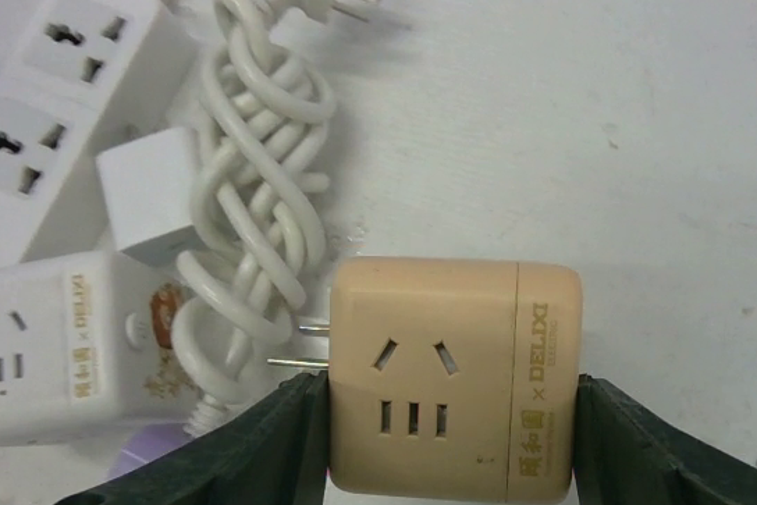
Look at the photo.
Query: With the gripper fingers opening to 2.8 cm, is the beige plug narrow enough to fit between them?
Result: Nope
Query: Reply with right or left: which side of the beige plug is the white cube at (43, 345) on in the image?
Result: Left
